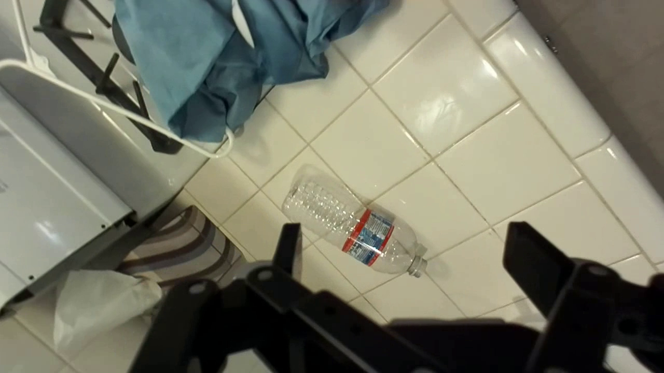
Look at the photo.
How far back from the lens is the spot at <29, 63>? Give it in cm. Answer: The camera is 48 centimetres from the spot at <29, 63>.
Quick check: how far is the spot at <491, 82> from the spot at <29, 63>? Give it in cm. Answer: Roughly 55 centimetres.
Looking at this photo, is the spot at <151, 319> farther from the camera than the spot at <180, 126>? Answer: yes
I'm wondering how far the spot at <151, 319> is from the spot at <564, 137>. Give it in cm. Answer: Somewhere around 58 centimetres.
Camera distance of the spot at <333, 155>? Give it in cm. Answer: The depth is 48 centimetres.
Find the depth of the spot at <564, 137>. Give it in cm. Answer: I'd say 39 centimetres.
